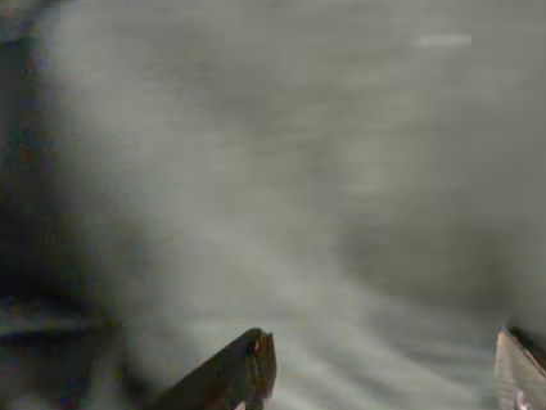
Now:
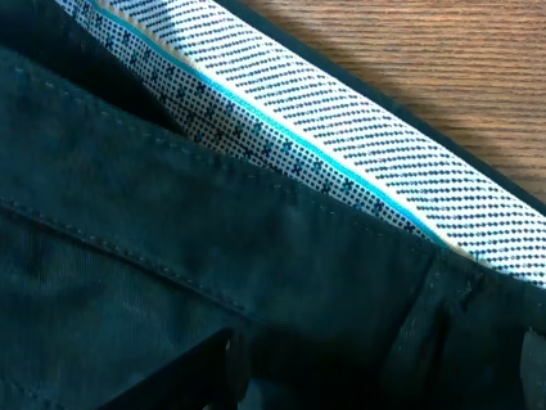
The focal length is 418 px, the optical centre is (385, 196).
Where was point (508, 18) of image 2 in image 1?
out of view
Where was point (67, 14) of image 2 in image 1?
out of view
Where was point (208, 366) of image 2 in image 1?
on the gripper
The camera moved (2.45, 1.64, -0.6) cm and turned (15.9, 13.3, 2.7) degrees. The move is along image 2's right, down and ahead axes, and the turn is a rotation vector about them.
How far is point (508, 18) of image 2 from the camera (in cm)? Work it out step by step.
In image 1: out of view, so can't triangulate
Depth by eye ≈ 12.6 cm
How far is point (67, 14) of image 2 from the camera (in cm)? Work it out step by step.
In image 1: out of view, so can't triangulate
Depth by eye ≈ 14.0 cm
